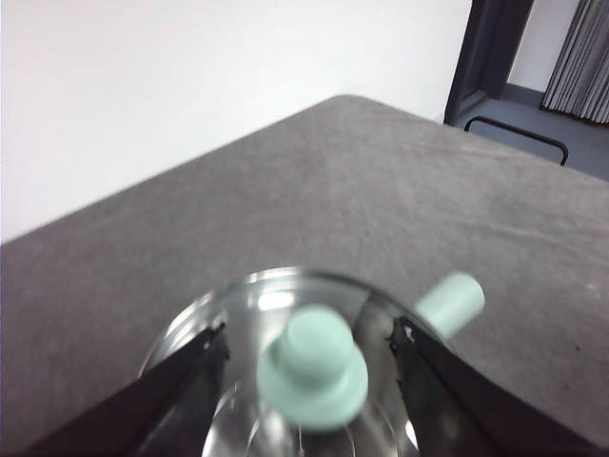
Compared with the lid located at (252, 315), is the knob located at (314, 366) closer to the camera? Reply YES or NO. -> YES
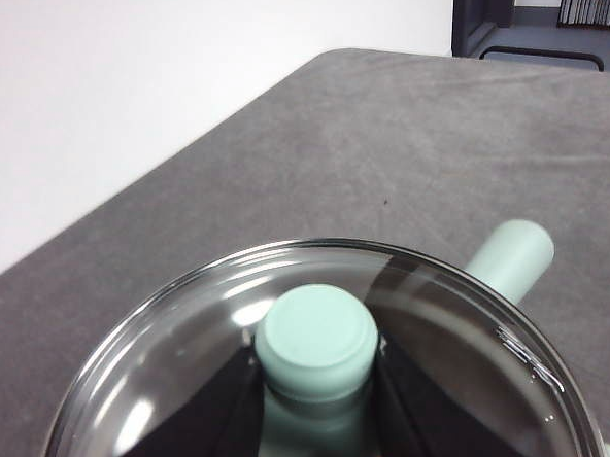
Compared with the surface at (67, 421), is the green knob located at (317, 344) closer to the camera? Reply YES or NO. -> YES
